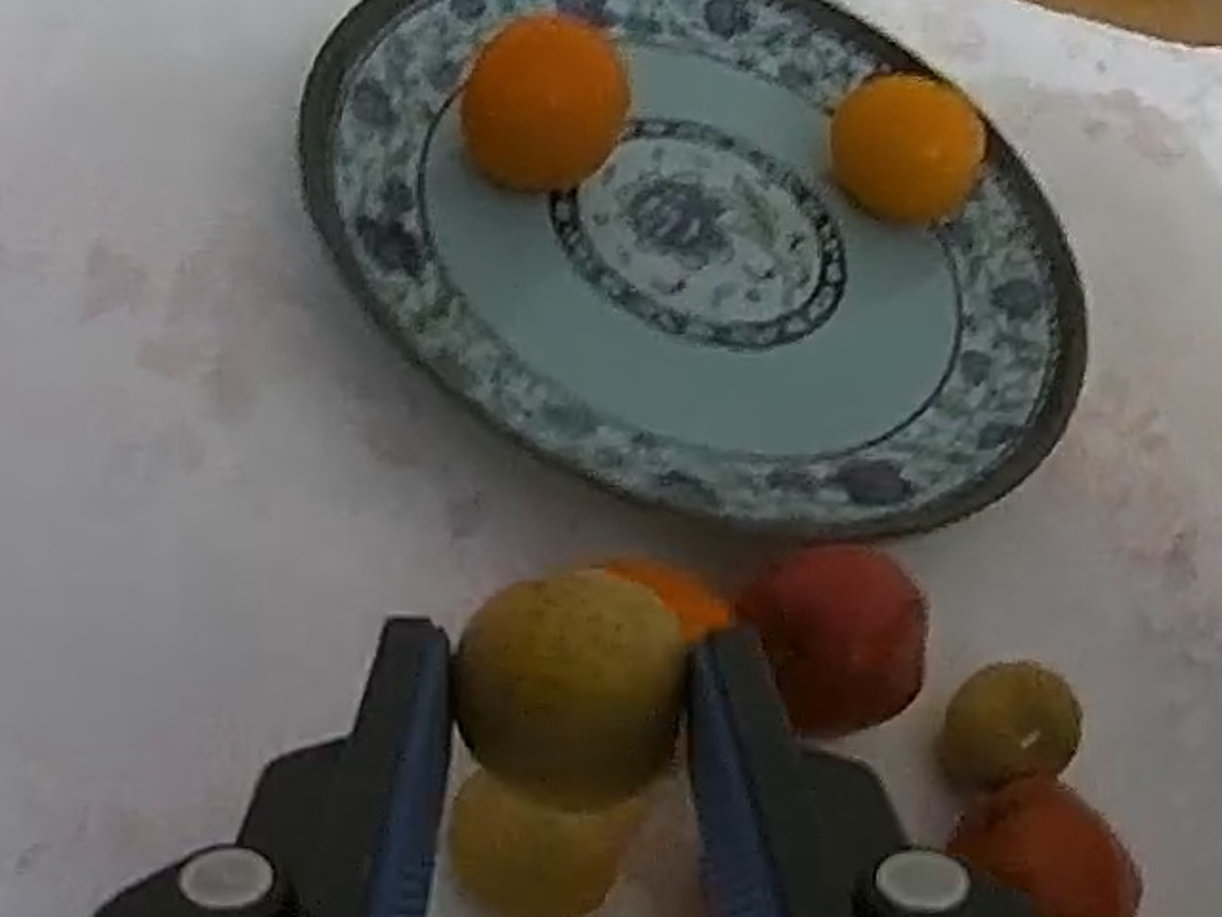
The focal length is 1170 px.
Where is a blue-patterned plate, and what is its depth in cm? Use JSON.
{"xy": [722, 476], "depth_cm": 20.9}
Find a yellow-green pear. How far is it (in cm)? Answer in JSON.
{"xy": [571, 673], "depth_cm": 11.3}
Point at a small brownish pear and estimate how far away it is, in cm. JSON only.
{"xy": [1009, 719], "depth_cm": 17.9}
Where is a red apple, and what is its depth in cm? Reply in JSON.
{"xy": [841, 635], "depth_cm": 17.2}
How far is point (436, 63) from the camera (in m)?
0.260
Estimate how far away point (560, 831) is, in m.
0.149
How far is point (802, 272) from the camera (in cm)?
25.2
